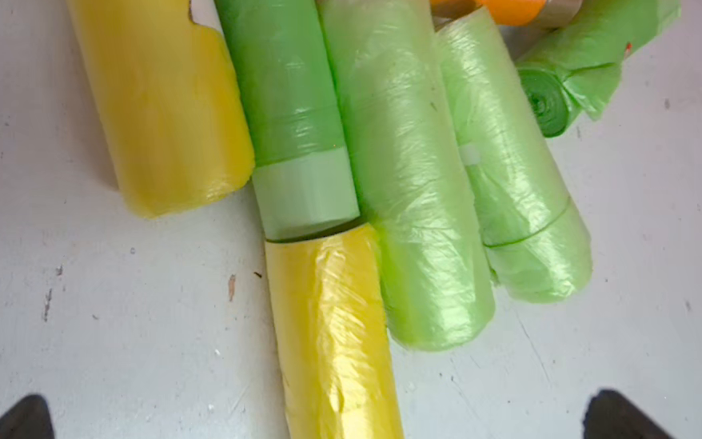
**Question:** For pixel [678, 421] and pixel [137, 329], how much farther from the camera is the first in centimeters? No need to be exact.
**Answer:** 19 centimetres

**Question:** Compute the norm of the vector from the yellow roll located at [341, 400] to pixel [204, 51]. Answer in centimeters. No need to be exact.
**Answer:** 13 centimetres

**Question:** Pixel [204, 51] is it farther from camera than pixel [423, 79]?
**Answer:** no

